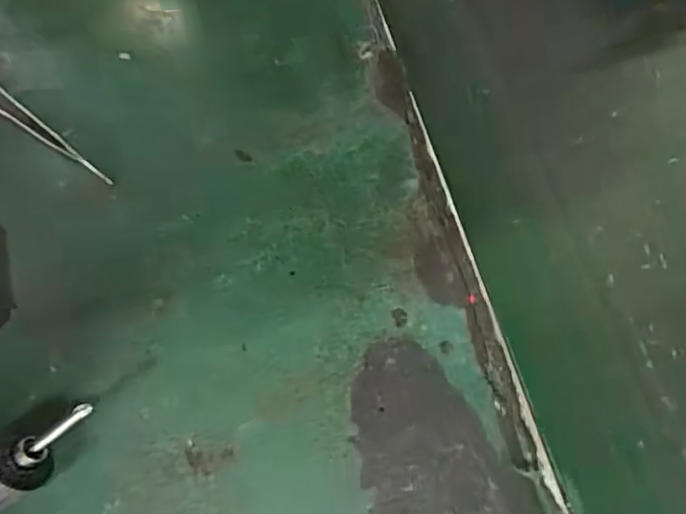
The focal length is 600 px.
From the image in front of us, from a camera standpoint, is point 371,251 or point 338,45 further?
point 338,45

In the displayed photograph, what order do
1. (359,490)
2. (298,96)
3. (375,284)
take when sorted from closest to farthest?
(359,490) < (375,284) < (298,96)

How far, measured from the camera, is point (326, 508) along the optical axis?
30.5 cm

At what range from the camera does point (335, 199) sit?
1.168 ft

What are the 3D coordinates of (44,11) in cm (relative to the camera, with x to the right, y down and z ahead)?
(-18.8, -15.6, 41.0)

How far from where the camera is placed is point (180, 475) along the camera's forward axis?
0.320 meters

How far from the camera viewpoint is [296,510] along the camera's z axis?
30.7 centimetres

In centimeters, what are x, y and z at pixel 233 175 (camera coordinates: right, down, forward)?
(-6.4, -4.8, 36.9)

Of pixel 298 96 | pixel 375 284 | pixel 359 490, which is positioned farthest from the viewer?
pixel 298 96

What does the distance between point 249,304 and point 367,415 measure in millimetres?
89

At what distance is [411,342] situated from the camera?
321 mm

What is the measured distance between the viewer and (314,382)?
32.1 cm

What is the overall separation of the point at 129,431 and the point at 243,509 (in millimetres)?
75

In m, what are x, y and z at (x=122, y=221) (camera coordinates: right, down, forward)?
(-0.126, -0.020, 0.367)

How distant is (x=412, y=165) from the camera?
1.161 ft

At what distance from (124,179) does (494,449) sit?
0.856 ft

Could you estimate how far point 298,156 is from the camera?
1.204 feet

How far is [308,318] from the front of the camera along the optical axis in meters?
0.333

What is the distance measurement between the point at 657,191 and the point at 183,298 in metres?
0.280

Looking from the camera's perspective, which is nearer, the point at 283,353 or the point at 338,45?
the point at 283,353

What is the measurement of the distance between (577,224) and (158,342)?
250mm

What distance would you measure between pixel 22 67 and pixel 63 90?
0.031 meters

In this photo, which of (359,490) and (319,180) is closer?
(359,490)
